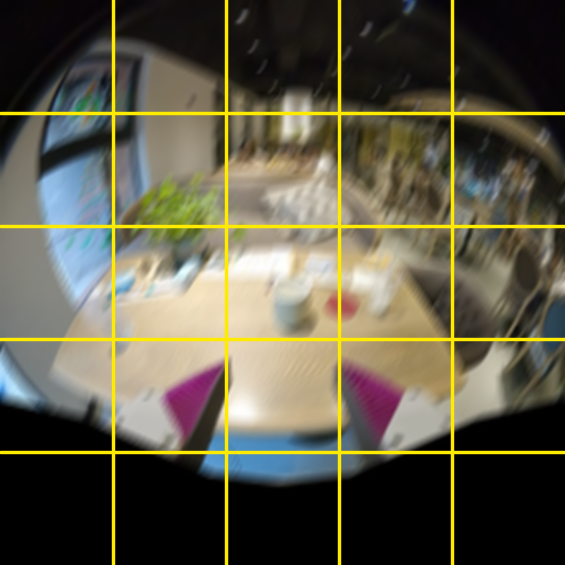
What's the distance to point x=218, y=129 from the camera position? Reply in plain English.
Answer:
Roughly 10.4 feet.
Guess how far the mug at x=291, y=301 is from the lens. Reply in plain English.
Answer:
The depth is 1.5 feet.
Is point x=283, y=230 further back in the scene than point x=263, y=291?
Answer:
Yes
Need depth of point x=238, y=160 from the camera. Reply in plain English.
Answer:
Roughly 9.3 feet from the viewpoint.
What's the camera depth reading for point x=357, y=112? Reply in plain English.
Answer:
Point x=357, y=112 sits about 14.8 feet away.
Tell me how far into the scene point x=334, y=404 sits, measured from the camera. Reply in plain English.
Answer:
Close to 1.2 feet.
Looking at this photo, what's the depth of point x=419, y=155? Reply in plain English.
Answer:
15.7 feet.
